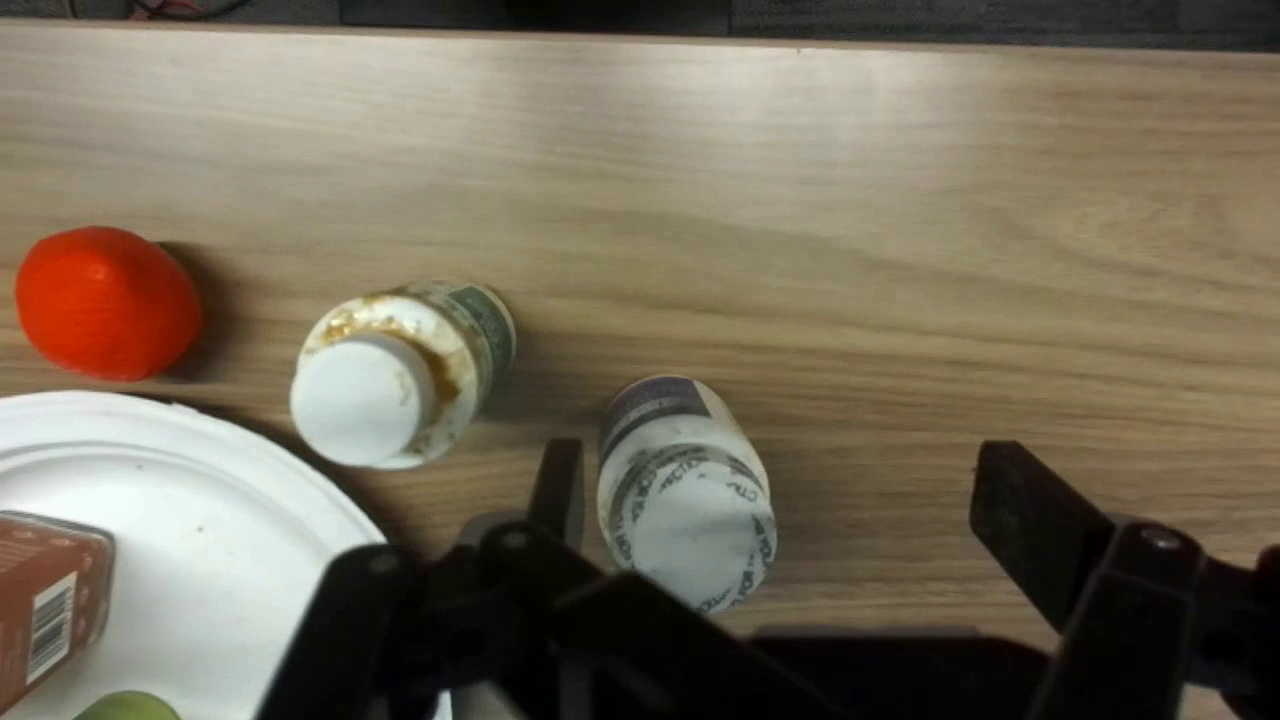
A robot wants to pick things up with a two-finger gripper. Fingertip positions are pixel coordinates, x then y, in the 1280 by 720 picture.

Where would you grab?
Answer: [[566, 508], [796, 442]]

